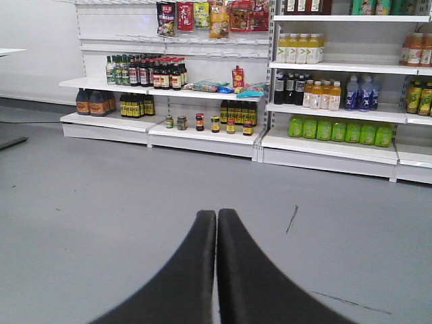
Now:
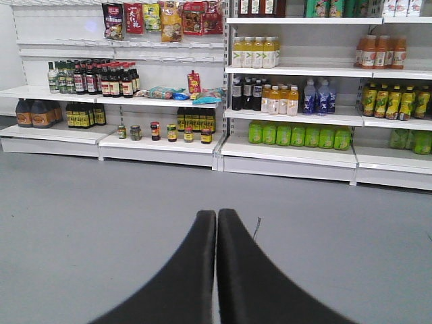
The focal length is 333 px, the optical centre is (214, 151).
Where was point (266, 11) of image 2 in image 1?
[312, 9]
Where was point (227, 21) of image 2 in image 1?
[273, 18]
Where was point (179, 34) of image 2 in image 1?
[227, 30]
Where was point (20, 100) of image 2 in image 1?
[80, 90]
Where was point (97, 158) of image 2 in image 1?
[146, 145]
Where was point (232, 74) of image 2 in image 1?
[275, 69]
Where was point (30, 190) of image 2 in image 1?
[88, 170]
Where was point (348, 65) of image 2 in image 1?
[393, 62]
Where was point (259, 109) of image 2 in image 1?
[301, 104]
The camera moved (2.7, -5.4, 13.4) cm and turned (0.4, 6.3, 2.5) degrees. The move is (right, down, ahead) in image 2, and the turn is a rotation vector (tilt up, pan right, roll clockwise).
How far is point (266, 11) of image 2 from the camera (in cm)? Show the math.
Same point in image 1: (312, 9)
Lens distortion: small
Without the rotation = (312, 9) rotated by (-0.4, -6.3, -2.5) degrees = (267, 12)
Parallax in x = 267 − 266 = 1 px, too small to triangulate
Depth ≈ 202.2 cm
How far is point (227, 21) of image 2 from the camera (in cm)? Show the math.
Same point in image 1: (273, 18)
Lens distortion: small
Without the rotation = (273, 18) rotated by (-0.4, -6.3, -2.5) degrees = (230, 21)
Parallax in x = 230 − 227 = 3 px, too small to triangulate
Depth ≈ 211.1 cm
